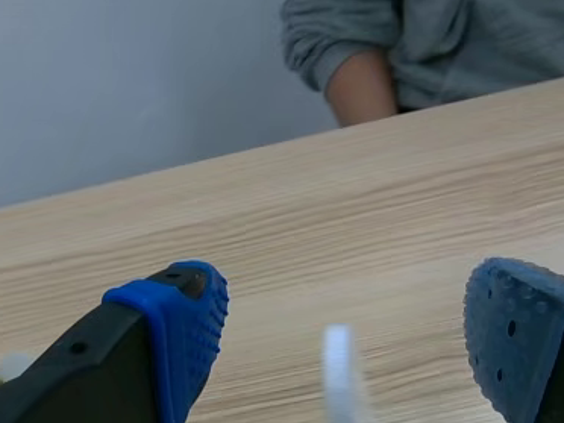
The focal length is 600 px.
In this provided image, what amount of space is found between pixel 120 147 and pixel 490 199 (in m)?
0.474

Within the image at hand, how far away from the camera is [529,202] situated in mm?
364

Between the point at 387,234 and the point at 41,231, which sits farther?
the point at 41,231

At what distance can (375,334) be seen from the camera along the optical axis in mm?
315

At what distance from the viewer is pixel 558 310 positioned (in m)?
0.104

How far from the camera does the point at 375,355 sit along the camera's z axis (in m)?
0.305

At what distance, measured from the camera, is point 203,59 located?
723mm

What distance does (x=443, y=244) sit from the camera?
353mm

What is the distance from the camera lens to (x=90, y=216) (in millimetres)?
448

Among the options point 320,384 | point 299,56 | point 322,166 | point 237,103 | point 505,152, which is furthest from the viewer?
point 237,103

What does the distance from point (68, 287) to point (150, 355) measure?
1.013 feet

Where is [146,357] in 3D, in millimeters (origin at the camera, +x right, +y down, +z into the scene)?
(-25, 27, 110)

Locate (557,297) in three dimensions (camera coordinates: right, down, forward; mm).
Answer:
(50, 16, 106)

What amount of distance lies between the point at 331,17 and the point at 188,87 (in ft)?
0.704

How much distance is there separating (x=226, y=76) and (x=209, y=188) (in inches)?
13.62

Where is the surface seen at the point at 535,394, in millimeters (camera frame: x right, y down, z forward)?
(50, 36, 113)

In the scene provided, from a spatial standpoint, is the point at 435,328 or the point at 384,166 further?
the point at 384,166

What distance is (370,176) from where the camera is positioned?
1.363ft

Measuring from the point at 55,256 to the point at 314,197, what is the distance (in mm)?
187

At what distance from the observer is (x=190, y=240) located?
405 mm

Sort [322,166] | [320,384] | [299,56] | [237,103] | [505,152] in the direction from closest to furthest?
[320,384] → [505,152] → [322,166] → [299,56] → [237,103]

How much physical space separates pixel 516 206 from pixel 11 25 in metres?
0.502

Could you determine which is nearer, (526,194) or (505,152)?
(526,194)
